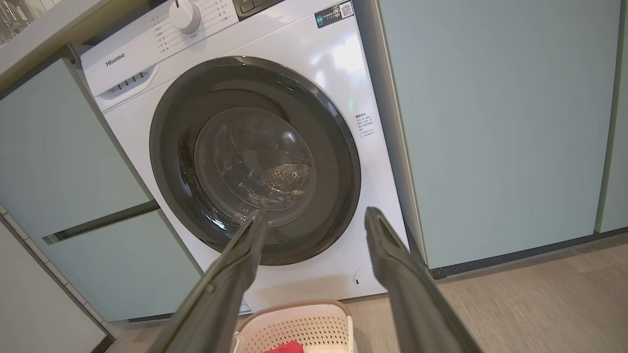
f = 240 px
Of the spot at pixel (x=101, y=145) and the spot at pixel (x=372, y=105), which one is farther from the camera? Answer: the spot at pixel (x=101, y=145)
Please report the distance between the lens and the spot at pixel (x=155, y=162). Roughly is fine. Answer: About 55 centimeters from the camera.
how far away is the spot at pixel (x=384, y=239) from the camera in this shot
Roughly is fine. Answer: The spot at pixel (x=384, y=239) sits about 8 centimeters away.
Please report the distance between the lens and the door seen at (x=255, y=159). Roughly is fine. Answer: Approximately 57 centimeters.
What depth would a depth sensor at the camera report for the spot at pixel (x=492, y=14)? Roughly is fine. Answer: Estimated at 40 centimeters.
